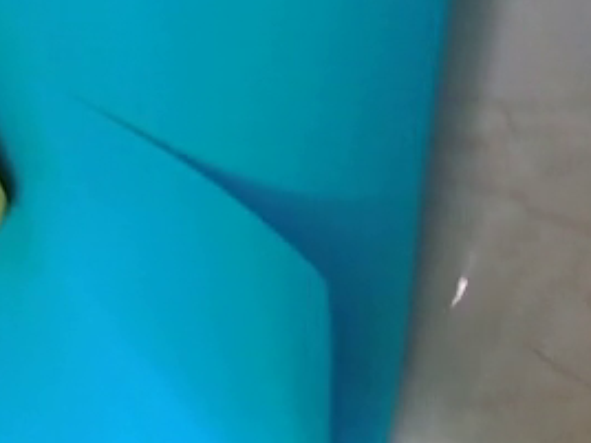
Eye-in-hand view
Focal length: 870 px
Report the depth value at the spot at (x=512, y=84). Around 7.8 centimeters.
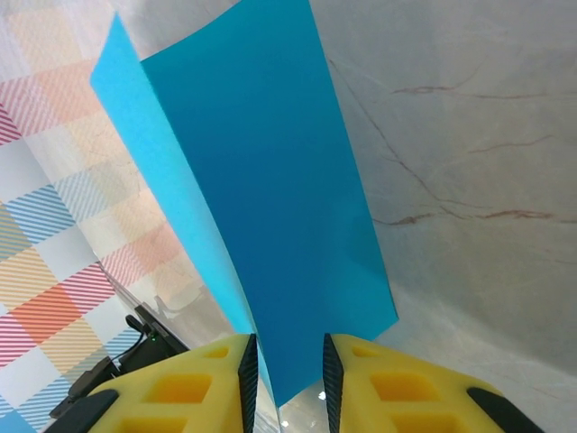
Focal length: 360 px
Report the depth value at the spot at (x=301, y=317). Around 9.3 centimeters.
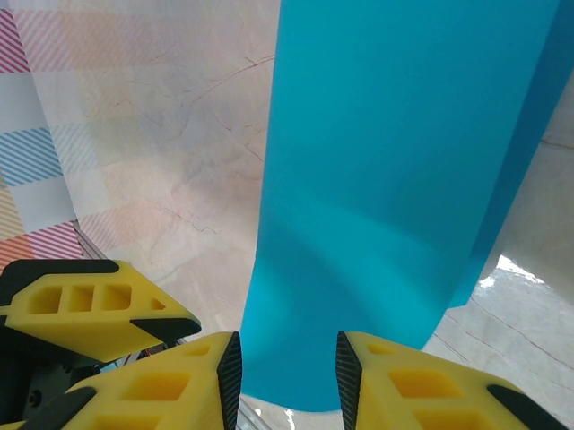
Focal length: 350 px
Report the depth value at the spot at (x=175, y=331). Around 13.9 centimeters.
